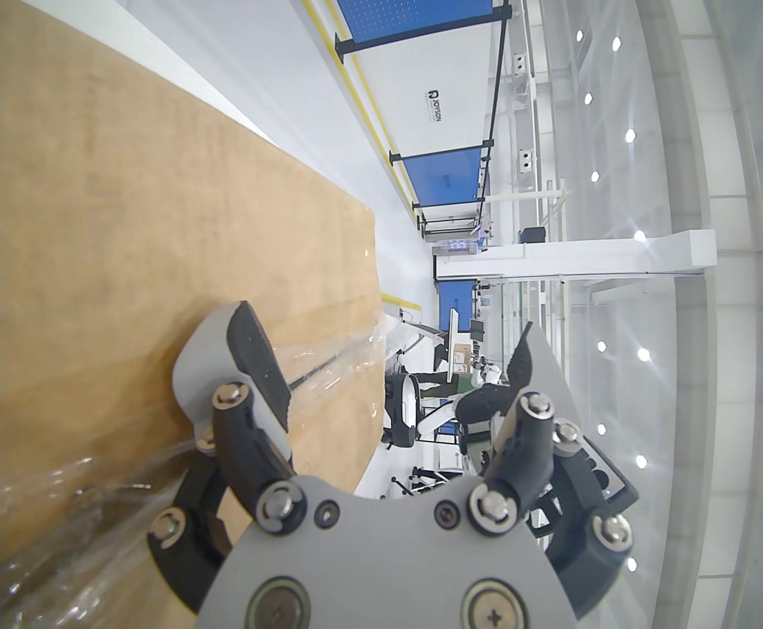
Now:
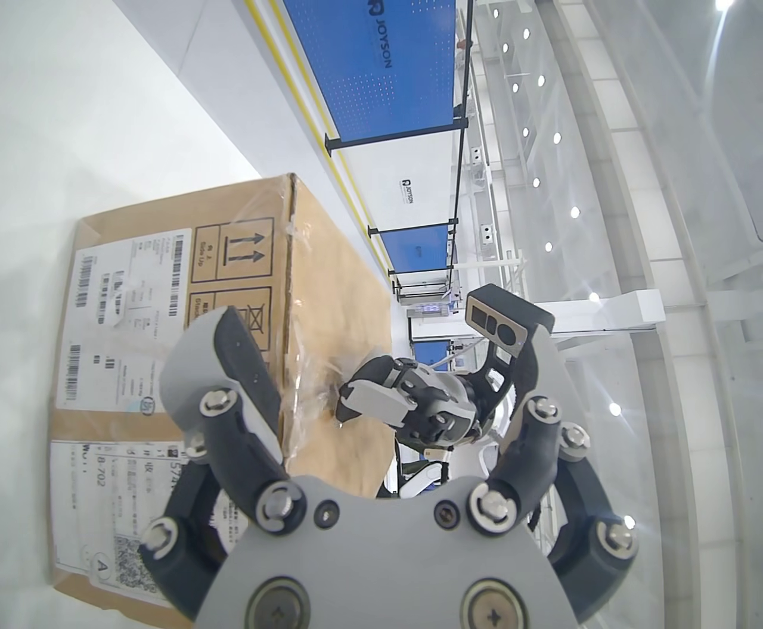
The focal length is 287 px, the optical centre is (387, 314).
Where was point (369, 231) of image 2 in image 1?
[391, 157]
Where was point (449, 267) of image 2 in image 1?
[480, 199]
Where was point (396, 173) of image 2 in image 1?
[422, 82]
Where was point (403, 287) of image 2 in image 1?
[428, 222]
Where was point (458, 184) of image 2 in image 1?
[495, 100]
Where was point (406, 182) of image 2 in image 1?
[434, 94]
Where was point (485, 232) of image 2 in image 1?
[524, 159]
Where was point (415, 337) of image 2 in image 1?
[440, 276]
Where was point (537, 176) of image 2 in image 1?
[590, 91]
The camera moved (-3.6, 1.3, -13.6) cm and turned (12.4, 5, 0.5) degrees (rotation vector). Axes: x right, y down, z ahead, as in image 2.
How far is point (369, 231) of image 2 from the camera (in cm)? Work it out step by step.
Same point in image 1: (391, 157)
Lens distortion: small
Corrected for the turn = (391, 157) rotated by (-12.4, -5, -0.5) degrees = (366, 230)
Disparity in x = 366 - 369 = -3 px, too small to triangulate
Depth ≈ 357.9 cm
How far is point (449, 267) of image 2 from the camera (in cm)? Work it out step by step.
Same point in image 1: (480, 199)
Lens distortion: small
Corrected for the turn = (480, 199) rotated by (-12.4, -5, -0.5) degrees = (448, 267)
Disparity in x = 448 - 449 = -1 px, too small to triangulate
Depth ≈ 453.0 cm
